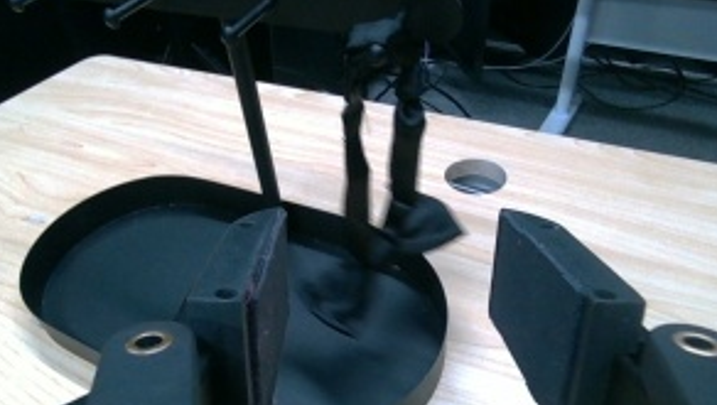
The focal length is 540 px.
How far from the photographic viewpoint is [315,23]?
26.0cm

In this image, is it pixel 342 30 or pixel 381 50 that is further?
pixel 342 30

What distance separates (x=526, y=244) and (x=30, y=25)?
1.403 m

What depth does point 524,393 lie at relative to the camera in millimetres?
285

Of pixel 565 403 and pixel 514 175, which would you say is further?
pixel 514 175

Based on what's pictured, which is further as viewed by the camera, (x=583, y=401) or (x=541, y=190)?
(x=541, y=190)

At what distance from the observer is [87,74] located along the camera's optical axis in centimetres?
66.1

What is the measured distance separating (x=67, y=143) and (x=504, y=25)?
1820 millimetres

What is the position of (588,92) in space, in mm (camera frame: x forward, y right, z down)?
(1815, 766, -367)

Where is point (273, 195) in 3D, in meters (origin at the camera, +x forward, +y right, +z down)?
(0.360, -0.057, -0.005)

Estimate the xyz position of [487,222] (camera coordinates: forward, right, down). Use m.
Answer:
(0.397, 0.095, 0.015)

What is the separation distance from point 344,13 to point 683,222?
11.37 inches

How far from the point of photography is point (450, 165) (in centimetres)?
45.6

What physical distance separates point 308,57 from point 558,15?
2.904 ft

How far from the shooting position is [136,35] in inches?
58.09

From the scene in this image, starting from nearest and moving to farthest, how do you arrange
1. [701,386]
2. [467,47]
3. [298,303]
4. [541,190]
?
[701,386], [298,303], [541,190], [467,47]

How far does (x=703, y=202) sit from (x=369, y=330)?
0.270 meters

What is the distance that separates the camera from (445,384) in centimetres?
29.3

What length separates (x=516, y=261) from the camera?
9.4 cm

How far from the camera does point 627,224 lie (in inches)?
15.12

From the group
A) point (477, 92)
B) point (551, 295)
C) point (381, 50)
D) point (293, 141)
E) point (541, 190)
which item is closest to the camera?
point (551, 295)

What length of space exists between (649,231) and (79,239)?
0.421 meters

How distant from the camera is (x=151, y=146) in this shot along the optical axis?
0.518 meters
